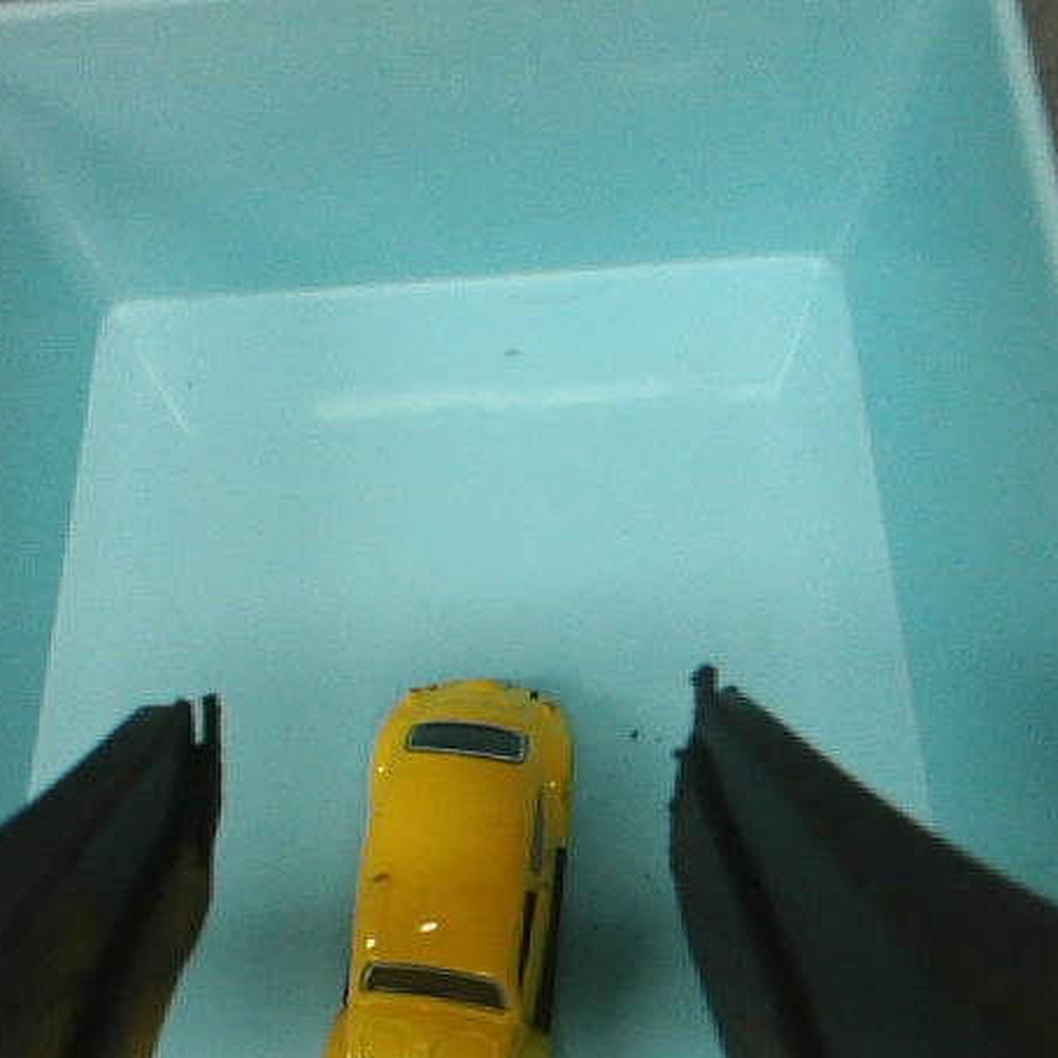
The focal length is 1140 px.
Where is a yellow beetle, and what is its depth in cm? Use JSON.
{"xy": [447, 998], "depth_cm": 22.2}
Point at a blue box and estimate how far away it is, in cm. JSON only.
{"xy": [303, 361], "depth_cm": 32.7}
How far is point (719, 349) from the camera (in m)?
0.312
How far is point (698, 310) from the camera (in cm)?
31.8
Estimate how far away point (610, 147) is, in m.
0.282
